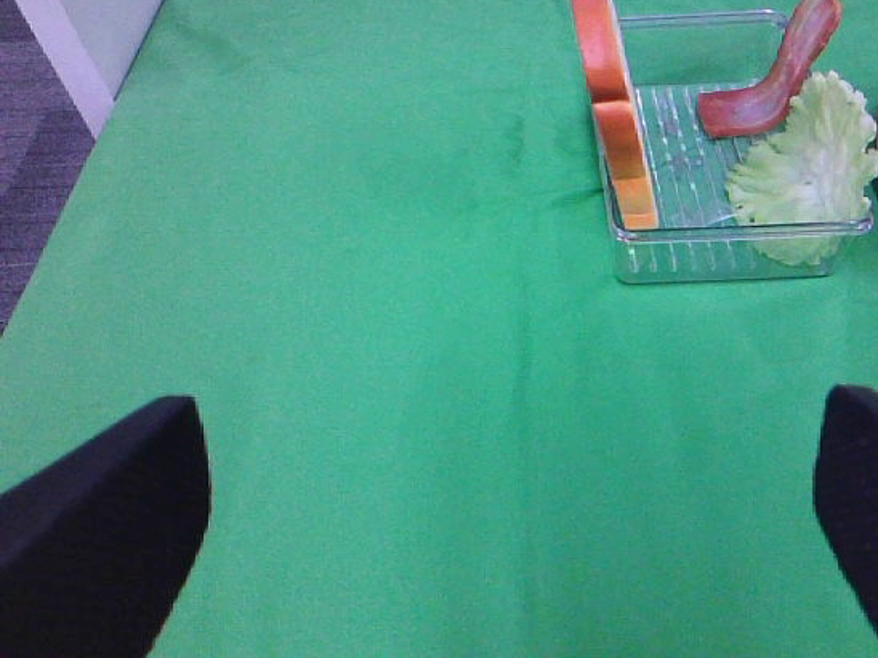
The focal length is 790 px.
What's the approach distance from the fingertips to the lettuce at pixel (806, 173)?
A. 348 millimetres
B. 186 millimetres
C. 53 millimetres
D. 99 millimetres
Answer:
A
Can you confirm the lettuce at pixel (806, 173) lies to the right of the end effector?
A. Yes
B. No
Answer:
A
